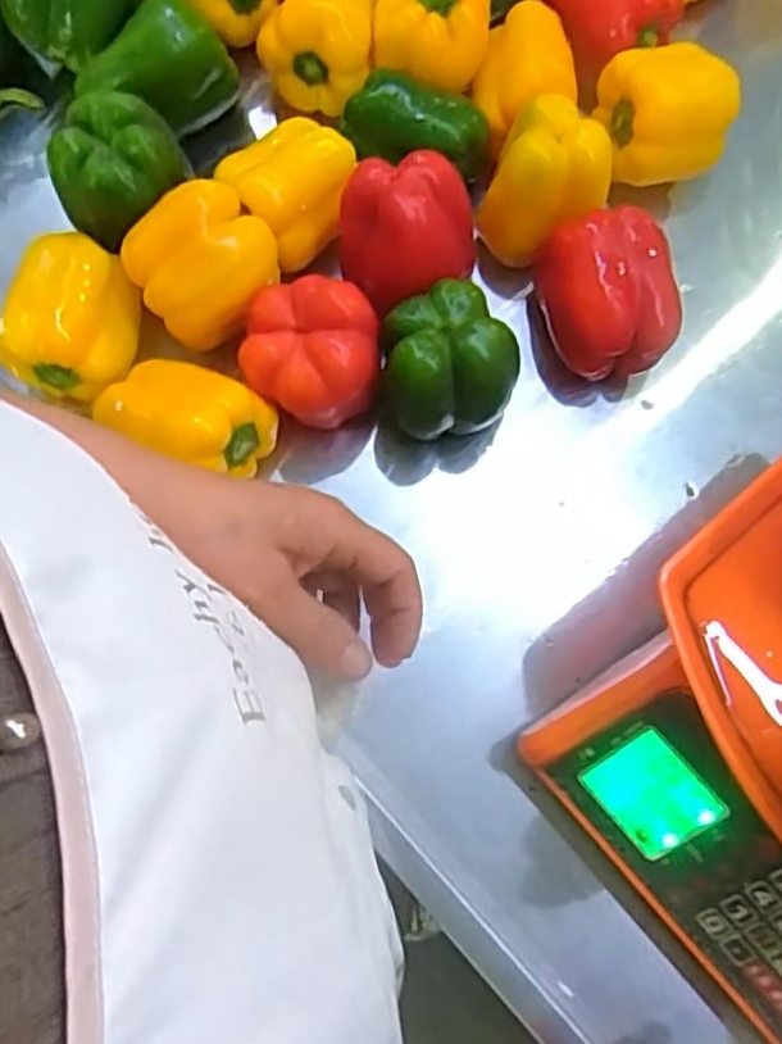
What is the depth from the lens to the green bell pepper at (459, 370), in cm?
48.5
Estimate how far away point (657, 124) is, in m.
0.50
